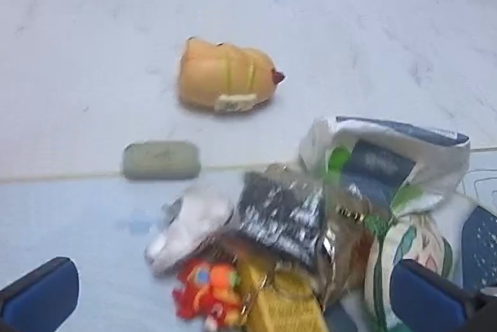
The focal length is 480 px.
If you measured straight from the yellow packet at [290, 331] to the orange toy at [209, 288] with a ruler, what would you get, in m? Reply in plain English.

Measured point to point, the yellow packet at [290, 331] and the orange toy at [209, 288] are 0.049 m apart.

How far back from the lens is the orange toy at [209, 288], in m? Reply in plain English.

The range from the camera to the orange toy at [209, 288] is 0.240 m.

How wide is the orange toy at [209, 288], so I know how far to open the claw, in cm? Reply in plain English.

From the image, the width of the orange toy at [209, 288] is estimated at 3.5 cm.

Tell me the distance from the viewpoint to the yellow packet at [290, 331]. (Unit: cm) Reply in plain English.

The estimated depth of the yellow packet at [290, 331] from the camera is 21.5 cm.

